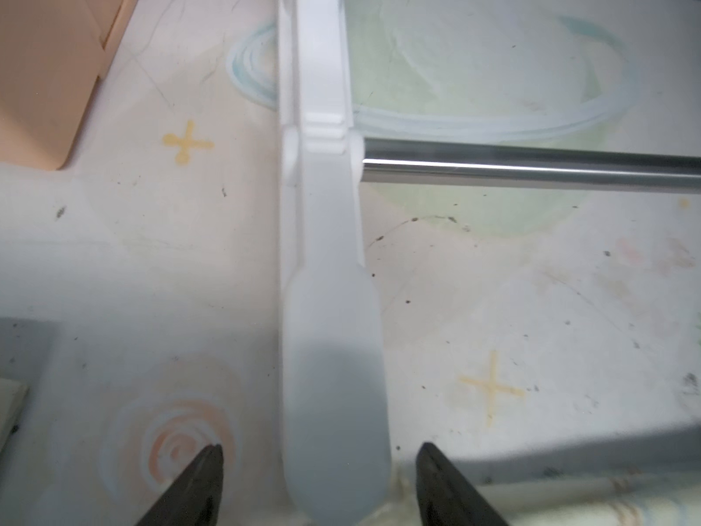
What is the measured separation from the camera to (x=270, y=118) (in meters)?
0.161

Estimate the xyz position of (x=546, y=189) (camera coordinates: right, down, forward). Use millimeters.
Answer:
(115, -40, 191)

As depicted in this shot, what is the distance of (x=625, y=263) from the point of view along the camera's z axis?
0.189 meters

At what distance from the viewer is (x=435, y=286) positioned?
15.5 centimetres

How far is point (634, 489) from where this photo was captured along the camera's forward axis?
133 mm

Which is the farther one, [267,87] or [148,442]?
[267,87]

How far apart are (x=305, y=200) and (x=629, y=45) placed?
0.967 feet

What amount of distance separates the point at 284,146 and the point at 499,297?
129 mm

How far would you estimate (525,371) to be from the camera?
0.154 m

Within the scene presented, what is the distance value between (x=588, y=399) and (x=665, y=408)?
1.78 inches

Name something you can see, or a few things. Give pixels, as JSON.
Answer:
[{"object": "rack", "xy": [331, 318]}]

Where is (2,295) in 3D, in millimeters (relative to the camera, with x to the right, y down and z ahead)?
(-139, 11, 102)

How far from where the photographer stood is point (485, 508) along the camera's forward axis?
65mm

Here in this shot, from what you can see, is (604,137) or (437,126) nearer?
(437,126)

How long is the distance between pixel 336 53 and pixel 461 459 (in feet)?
0.570

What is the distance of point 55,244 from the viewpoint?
112mm

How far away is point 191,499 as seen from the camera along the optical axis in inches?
2.52
